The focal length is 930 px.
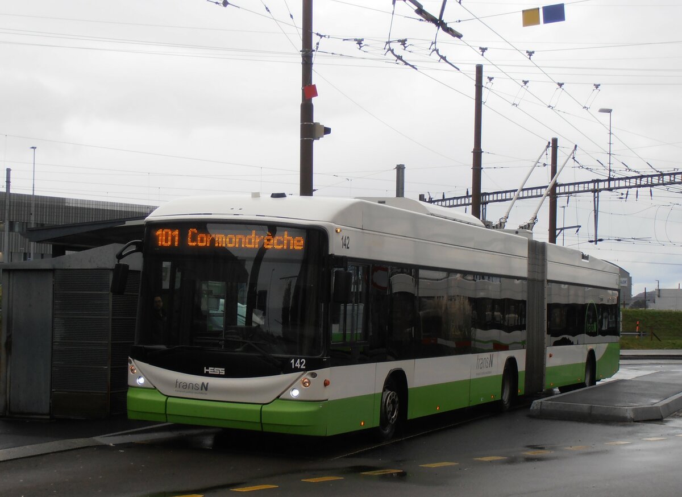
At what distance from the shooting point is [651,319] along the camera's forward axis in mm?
67438

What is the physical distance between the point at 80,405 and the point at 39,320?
4.35 ft

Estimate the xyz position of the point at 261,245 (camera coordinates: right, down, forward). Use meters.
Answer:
(-0.86, -0.03, 10.02)

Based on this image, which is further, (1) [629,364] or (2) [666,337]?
(2) [666,337]

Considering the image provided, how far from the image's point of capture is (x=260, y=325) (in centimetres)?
985

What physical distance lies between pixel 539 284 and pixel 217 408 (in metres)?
9.29

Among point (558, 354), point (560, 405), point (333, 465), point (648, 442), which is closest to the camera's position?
point (333, 465)

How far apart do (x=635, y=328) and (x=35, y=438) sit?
201ft

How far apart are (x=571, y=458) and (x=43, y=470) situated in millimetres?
5642

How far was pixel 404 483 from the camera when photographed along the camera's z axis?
28.5 feet

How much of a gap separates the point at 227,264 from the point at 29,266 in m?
3.97

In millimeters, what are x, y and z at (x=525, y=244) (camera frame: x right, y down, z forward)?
(3414, -79, 17078)

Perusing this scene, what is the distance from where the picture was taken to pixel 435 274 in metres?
12.8

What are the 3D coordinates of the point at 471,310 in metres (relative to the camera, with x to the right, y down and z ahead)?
(1.99, 0.95, 14.09)

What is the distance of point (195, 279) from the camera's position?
33.7 feet

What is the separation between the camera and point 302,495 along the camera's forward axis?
7.93 meters

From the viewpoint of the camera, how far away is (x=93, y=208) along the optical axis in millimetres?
68875

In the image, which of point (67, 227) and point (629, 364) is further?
point (629, 364)

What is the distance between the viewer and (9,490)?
319 inches

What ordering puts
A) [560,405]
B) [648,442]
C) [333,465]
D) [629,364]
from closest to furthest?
[333,465], [648,442], [560,405], [629,364]

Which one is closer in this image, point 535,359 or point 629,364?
point 535,359

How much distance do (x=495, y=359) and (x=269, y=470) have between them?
669 cm

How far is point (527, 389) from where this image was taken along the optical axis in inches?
658
